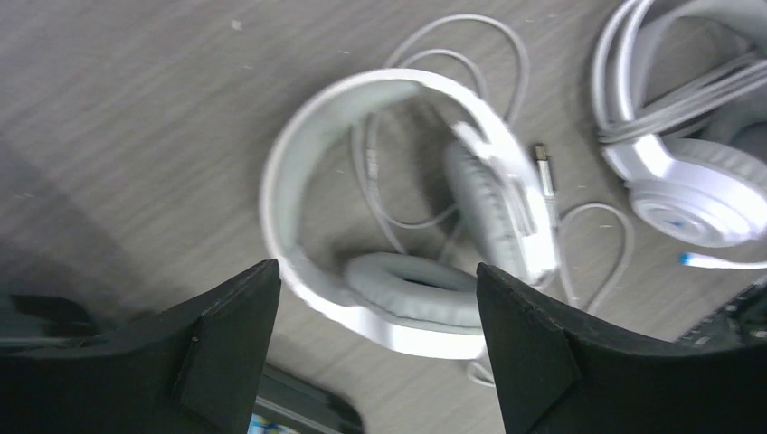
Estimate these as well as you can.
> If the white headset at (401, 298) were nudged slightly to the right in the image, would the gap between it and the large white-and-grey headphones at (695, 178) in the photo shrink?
Yes.
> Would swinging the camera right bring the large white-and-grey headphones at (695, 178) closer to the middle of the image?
Yes.
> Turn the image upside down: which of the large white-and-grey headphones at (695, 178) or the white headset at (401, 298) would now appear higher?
The white headset.
